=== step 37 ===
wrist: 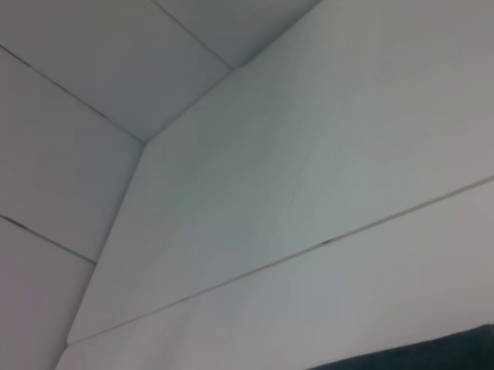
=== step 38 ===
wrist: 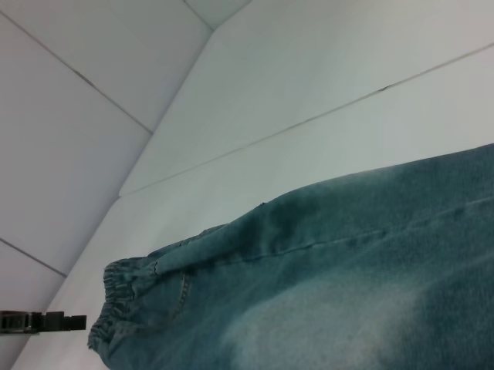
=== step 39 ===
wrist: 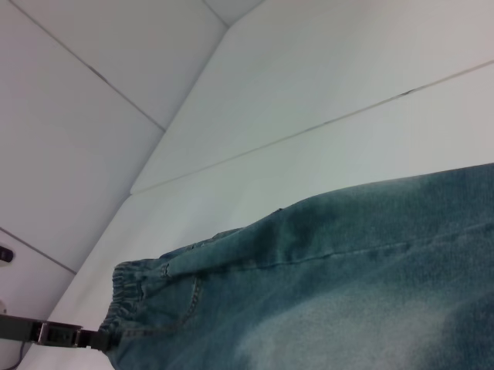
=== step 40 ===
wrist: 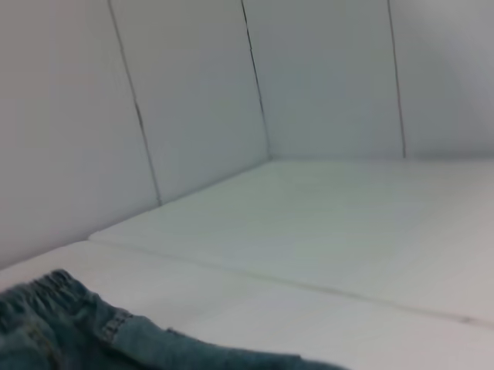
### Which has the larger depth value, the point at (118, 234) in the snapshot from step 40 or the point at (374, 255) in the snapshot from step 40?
The point at (118, 234) in the snapshot from step 40.

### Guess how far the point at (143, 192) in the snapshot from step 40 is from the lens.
Approximately 39.2 inches.

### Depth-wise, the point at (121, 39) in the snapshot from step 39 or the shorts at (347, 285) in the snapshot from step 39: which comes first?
The shorts at (347, 285) in the snapshot from step 39.

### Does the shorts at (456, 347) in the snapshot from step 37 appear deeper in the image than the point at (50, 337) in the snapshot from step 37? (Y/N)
N.

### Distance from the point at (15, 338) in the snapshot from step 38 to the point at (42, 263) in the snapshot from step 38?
Approximately 5.7 inches.

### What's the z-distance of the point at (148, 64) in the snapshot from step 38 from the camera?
Approximately 45.6 inches.

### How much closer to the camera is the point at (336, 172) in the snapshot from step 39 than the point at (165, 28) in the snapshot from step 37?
20.0 inches.

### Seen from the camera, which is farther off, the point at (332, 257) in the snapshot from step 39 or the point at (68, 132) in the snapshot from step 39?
The point at (68, 132) in the snapshot from step 39.

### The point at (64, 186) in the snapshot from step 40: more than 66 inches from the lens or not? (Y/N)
N.

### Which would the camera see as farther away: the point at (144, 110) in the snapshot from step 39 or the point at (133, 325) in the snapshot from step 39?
The point at (144, 110) in the snapshot from step 39.

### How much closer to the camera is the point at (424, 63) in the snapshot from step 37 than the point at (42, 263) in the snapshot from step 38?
15.4 inches.

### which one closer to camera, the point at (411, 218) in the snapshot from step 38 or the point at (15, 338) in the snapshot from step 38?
The point at (411, 218) in the snapshot from step 38.

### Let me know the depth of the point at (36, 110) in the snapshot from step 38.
Approximately 38.6 inches.

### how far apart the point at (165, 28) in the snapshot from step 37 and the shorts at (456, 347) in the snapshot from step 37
Approximately 34.3 inches.

